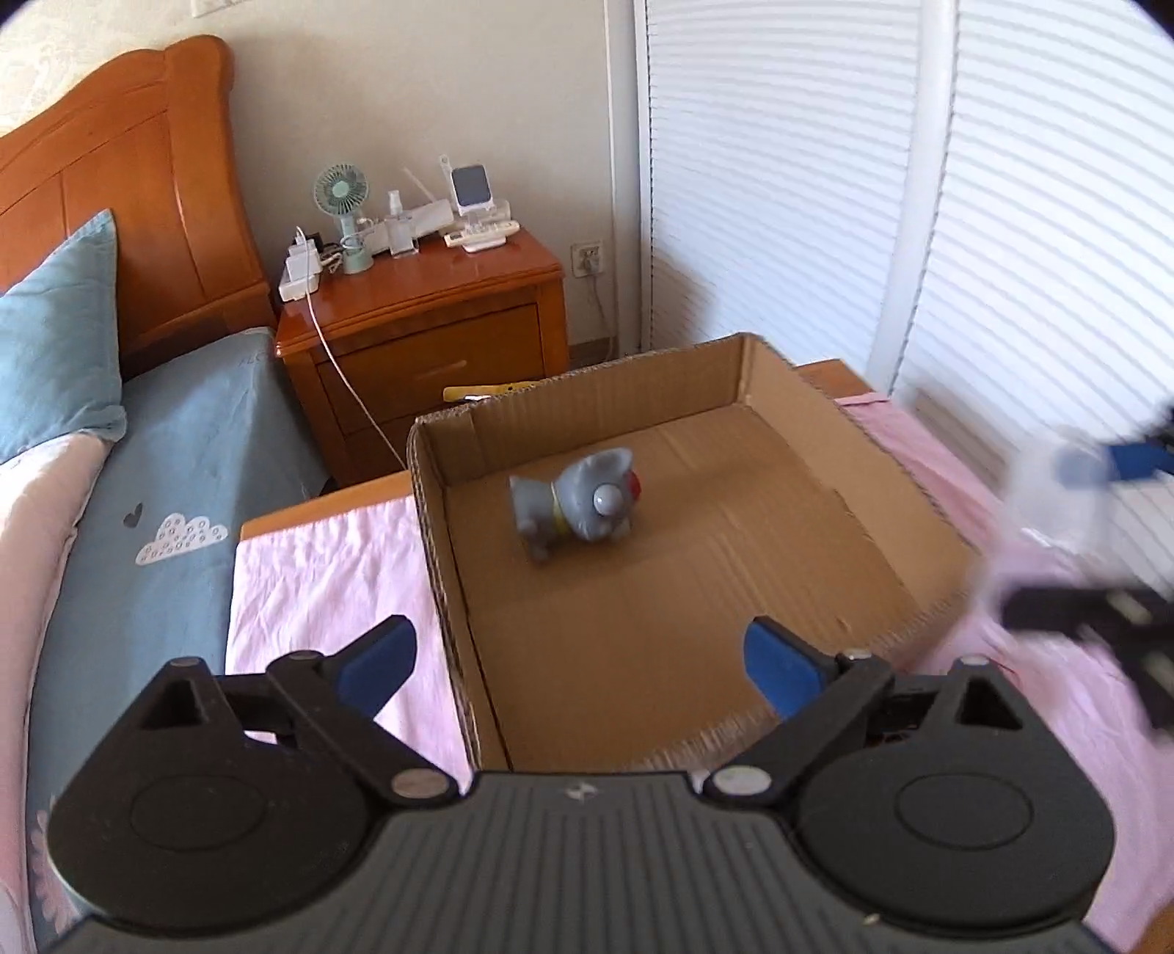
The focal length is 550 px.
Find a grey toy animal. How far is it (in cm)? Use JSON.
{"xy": [593, 494], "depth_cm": 29.4}
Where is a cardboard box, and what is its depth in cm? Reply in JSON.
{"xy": [601, 657], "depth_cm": 27.6}
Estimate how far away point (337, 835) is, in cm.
4.7
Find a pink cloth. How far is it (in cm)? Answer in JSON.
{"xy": [312, 588], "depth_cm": 33.3}
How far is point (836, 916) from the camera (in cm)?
3.6
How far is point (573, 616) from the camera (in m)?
0.295
